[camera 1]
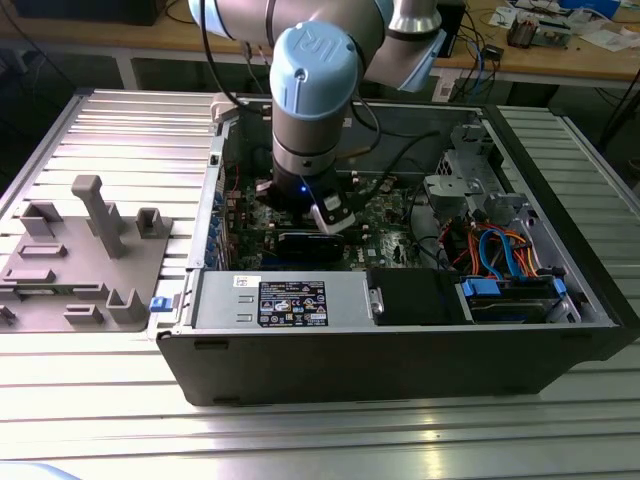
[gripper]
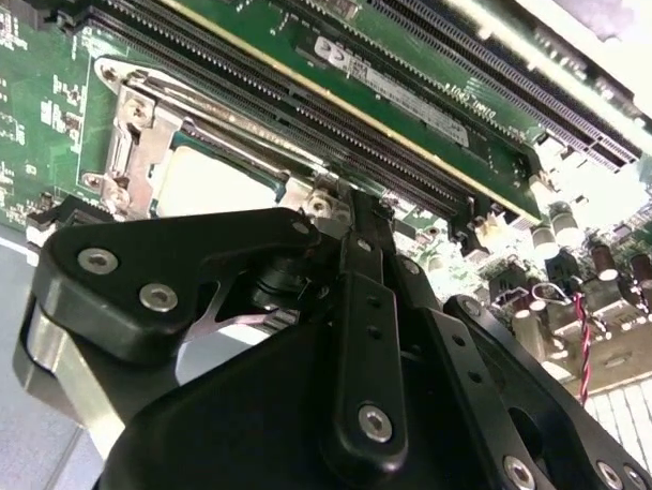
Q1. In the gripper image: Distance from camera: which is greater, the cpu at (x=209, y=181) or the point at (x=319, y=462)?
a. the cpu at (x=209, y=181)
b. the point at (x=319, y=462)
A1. a.

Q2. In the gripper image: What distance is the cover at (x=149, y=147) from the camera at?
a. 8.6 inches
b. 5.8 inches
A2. b.

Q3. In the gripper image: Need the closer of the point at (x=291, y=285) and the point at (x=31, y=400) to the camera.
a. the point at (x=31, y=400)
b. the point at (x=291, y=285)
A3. b.

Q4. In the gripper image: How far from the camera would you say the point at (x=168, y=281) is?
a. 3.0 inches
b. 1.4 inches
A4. a.

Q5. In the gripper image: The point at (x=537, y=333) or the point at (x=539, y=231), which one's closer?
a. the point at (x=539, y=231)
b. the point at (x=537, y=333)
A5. a.

